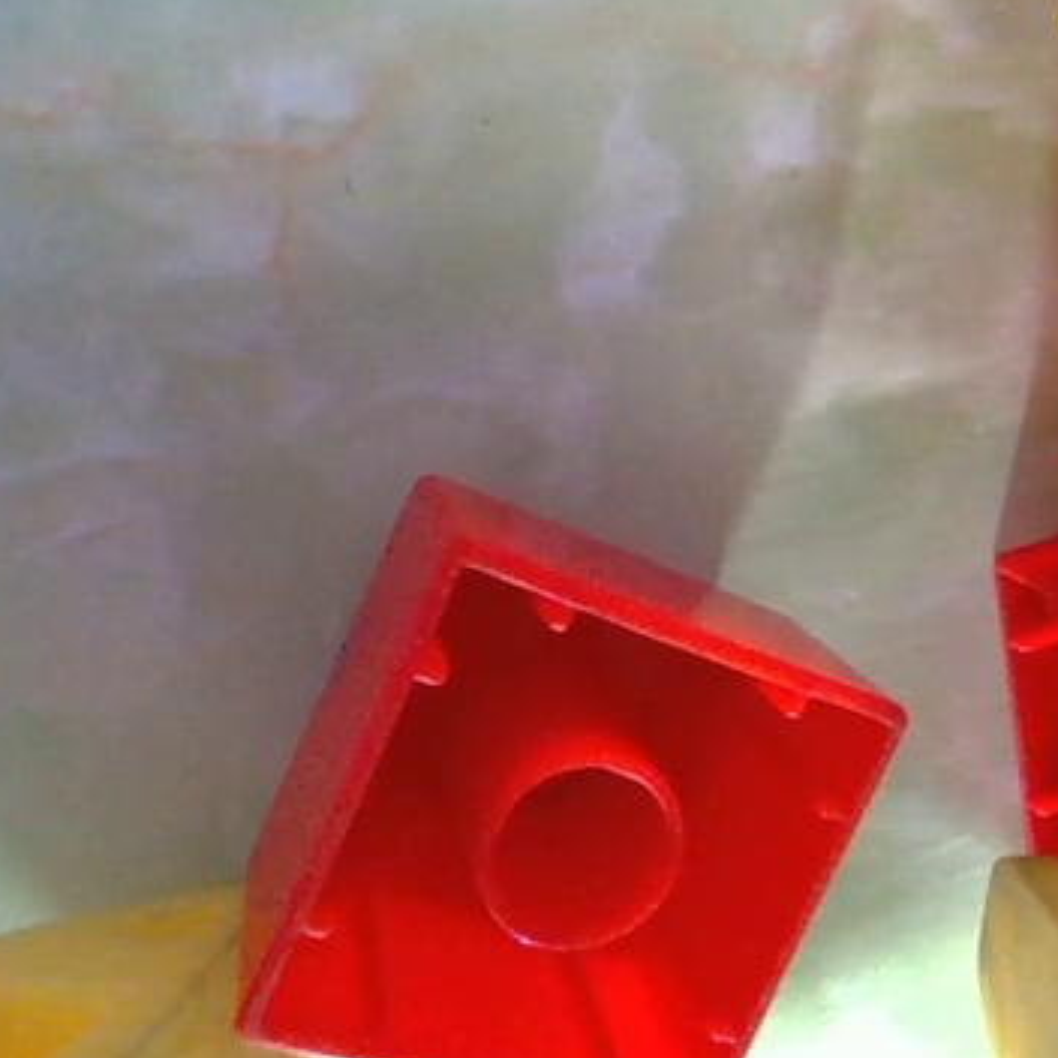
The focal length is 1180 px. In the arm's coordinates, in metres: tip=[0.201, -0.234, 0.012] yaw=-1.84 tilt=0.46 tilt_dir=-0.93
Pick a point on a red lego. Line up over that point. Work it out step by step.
Red lego: pixel (437, 924)
Going straight down, the gripper lands at: (647, 840)
Error right in the picture ≈ -0.018 m
Error up in the picture ≈ 0.002 m
Picture right, in the arm's axes = (cos(yaw), sin(yaw)) = (cos(-1.84), sin(-1.84)) = (-0.266, -0.964)
Picture up, in the arm's axes = (-sin(yaw), cos(yaw)) = (0.964, -0.266)
Move = error right · picture right + error up · picture up = -0.018 · (-0.266, -0.964) + 0.002 · (0.964, -0.266) = (0.007, 0.017) m
Goal = tip + move = (0.201, -0.234) + (0.007, 0.017) = (0.208, -0.217) m
Distance to move = √(0.007² + 0.017²) = 0.018 m
Already lined up (within 0.02 m)? 0.018 < 0.02, so yes
